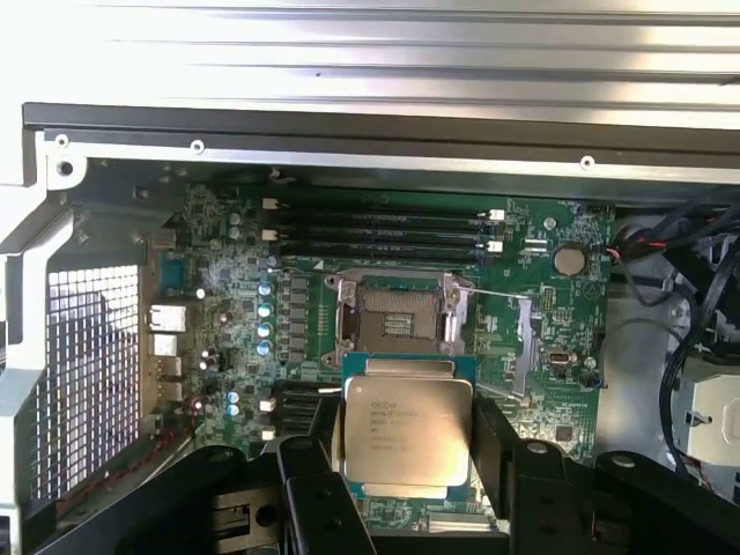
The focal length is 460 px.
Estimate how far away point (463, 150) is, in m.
0.160
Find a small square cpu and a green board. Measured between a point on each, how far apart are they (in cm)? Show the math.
Small square cpu: at (407, 401), depth ≈ 14.0 cm
Green board: at (222, 263), depth ≈ 32.1 cm
Gap across the image ≈ 12.6 cm
Depth gap = 32.1 − 14.0 = 18.1 cm
Total distance = √(gap across the image² + depth gap²) = √(12.6² + 18.1²) = 22.1 cm
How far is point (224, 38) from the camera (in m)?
0.159
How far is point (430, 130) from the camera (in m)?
0.159
